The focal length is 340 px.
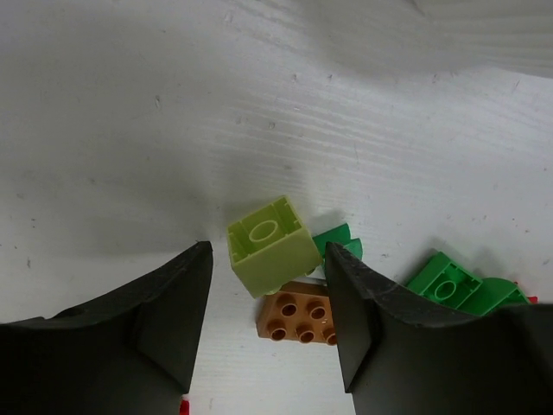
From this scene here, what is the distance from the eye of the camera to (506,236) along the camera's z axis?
0.193m

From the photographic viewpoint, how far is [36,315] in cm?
15.3

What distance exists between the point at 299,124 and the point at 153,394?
107 millimetres

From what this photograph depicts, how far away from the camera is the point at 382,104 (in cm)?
14.3

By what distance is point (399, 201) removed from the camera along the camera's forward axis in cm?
16.6

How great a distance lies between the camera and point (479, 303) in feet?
0.608

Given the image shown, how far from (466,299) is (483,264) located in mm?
26

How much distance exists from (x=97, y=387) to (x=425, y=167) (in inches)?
6.03

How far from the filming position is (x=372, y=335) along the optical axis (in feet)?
0.241

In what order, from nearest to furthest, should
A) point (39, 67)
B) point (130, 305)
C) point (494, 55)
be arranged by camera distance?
point (130, 305) → point (39, 67) → point (494, 55)

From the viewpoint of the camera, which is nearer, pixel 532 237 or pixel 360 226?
pixel 360 226

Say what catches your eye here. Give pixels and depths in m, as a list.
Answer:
- pale yellow-green brick (272, 245): 0.127 m
- orange-brown brick (298, 318): 0.174 m

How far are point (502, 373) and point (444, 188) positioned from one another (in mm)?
149

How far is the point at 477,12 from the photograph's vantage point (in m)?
0.127

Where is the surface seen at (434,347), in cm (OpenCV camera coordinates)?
(2.3, 2.0, 4.9)

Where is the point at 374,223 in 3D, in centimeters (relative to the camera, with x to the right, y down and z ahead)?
(4.8, 0.6, 16.9)

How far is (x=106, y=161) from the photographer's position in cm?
13.0
